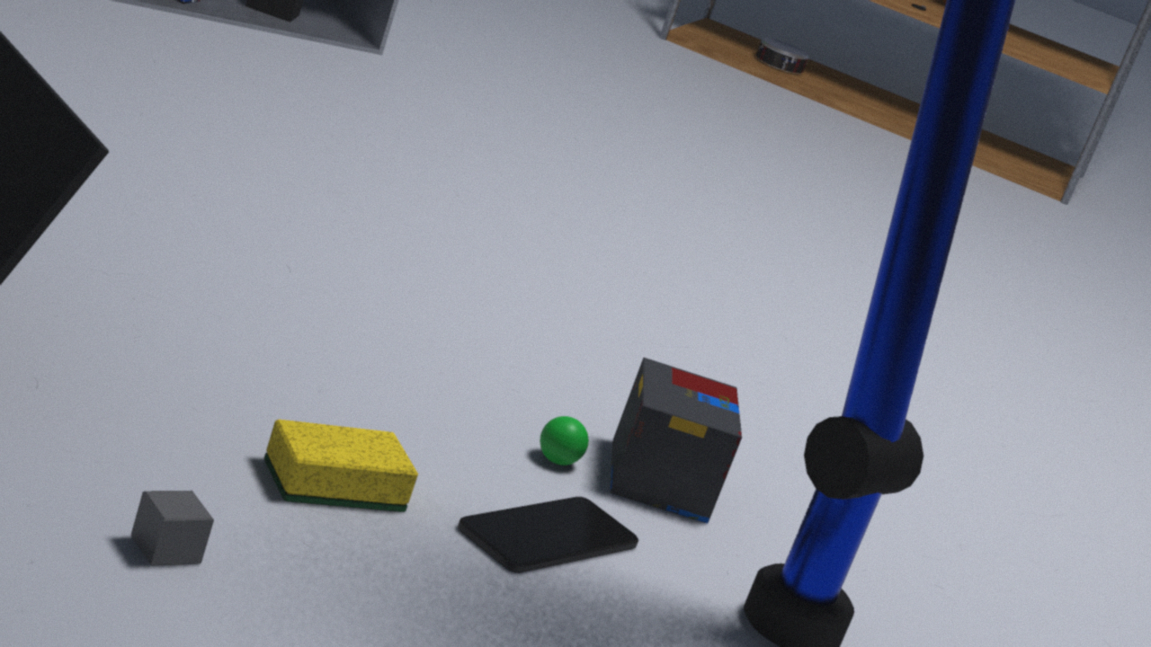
**What's the range from the camera to the phone located at (547, 534)?**
About 4.8 feet

**Given the cube located at (172, 527) and the box located at (675, 440), return the one closer to the camera.**
The cube

**Find the depth of the sponge located at (340, 466).**
About 4.5 feet

**What is the true 3D distance from the box located at (675, 440) to the sponge located at (340, 466)?**
About 1.0 feet

**Is the spot at pixel (812, 574) farther from the camera than the spot at pixel (632, 65), or is it the other way around?**
The spot at pixel (632, 65)

**Guess how far the spot at pixel (888, 371) is from the lens.**
About 4.5 feet

**Quick one: depth of the spot at pixel (768, 113)?**
About 9.8 feet

